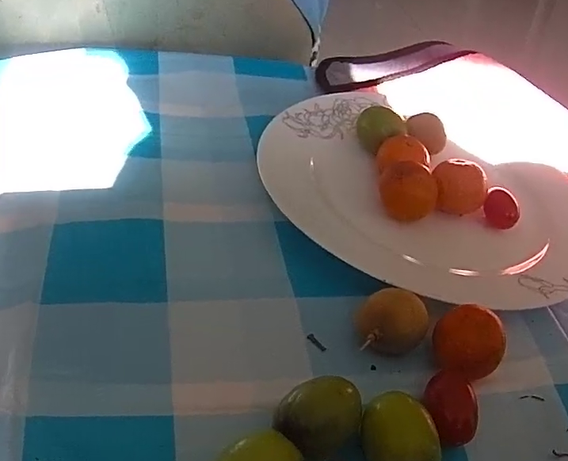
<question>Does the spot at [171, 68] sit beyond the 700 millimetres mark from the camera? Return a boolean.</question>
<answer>false</answer>
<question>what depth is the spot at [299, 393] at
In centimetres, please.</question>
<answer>20 centimetres</answer>
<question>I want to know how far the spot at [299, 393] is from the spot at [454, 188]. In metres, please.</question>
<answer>0.16 metres</answer>
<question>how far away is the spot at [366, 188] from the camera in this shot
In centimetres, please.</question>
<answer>33 centimetres</answer>
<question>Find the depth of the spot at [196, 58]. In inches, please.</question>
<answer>17 inches</answer>
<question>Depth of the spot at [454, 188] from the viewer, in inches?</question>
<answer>12 inches</answer>
